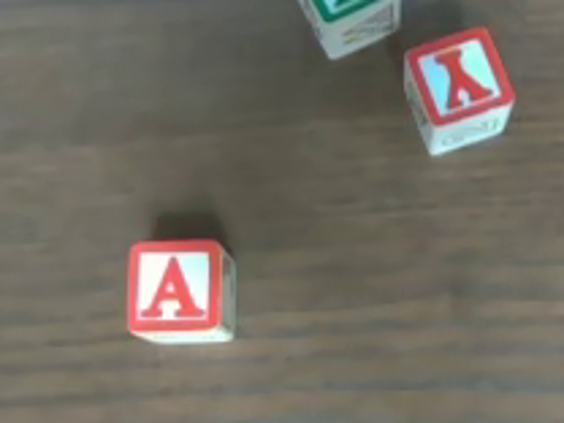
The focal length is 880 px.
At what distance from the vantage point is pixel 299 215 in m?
0.326

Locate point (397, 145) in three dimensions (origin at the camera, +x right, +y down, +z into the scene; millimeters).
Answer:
(44, -25, 329)

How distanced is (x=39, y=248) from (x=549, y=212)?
18.7cm

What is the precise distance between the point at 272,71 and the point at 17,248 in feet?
0.374

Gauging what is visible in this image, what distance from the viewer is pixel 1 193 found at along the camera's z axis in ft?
1.124

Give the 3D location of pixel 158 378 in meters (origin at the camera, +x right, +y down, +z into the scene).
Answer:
(-0.043, 0.059, 0.318)

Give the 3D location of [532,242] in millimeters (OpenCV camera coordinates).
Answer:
(92, 11, 313)

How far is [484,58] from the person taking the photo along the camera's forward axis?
0.986 feet

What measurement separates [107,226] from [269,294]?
65 mm

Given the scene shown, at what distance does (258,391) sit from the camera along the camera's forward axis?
31.2cm

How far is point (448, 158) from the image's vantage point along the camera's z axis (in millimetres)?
325

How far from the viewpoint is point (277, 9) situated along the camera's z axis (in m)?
0.348

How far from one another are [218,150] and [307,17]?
0.204ft

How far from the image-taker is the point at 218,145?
33.7 cm

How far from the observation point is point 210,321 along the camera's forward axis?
289mm

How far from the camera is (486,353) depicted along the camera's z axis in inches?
12.02

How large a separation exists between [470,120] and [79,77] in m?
0.150

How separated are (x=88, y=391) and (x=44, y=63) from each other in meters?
0.126
